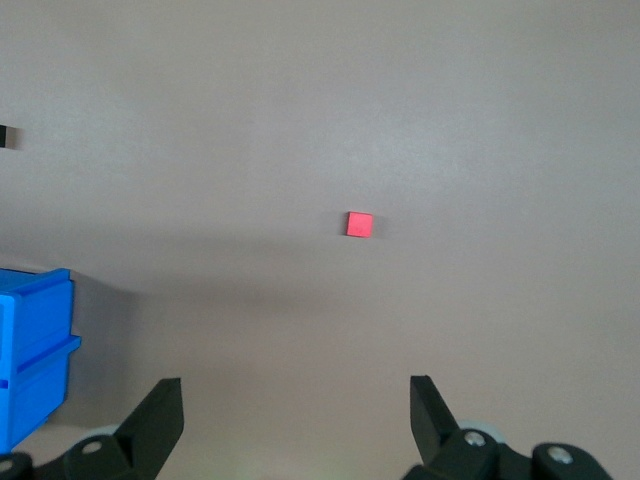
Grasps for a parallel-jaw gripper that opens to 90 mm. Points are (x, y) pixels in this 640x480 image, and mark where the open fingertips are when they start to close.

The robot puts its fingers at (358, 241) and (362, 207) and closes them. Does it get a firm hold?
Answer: Yes

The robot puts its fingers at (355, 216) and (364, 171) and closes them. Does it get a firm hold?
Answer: No

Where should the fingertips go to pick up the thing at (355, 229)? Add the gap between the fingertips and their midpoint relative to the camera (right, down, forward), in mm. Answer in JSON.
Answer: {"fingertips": [[341, 221], [376, 226]], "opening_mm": 56, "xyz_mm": [59, -28, 623]}

